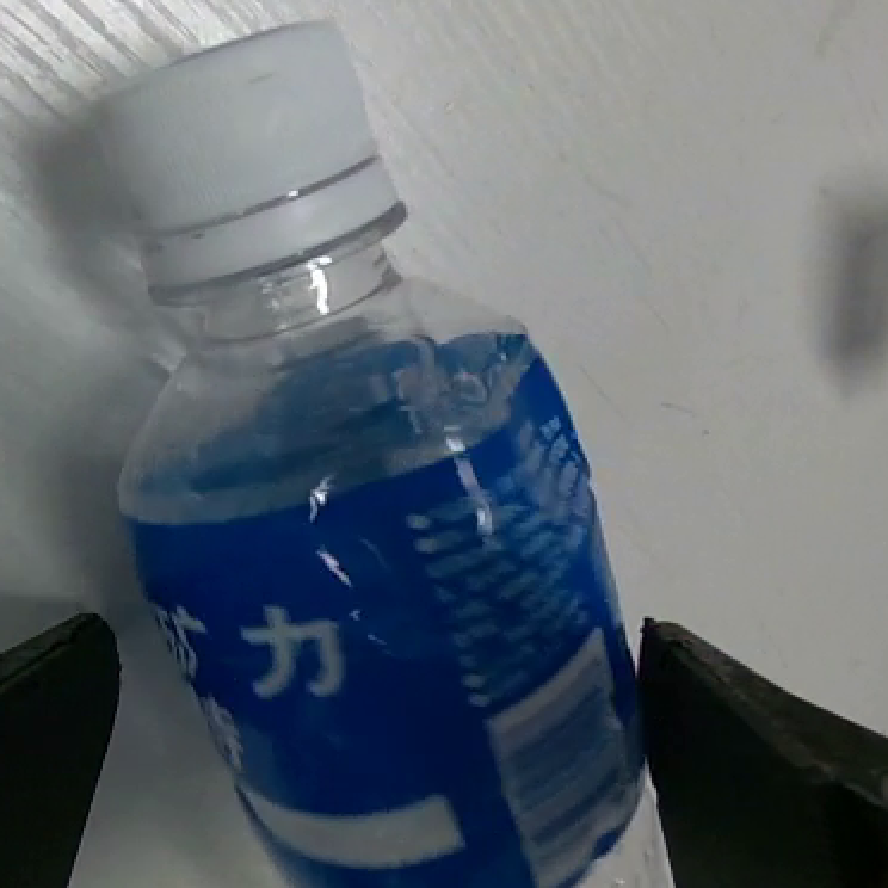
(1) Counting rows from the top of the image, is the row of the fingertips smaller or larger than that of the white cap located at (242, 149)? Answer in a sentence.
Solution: The row number is larger for the fingertips.
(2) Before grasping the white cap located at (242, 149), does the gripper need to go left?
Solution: Yes
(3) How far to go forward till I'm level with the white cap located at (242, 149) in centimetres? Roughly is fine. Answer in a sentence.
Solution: The forward offset of the white cap located at (242, 149) from the gripper's fingertips along the approach axis is 1 cm.
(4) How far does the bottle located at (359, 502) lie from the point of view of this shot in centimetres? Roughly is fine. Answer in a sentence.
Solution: The z-distance from the camera to the bottle located at (359, 502) is 10 cm.
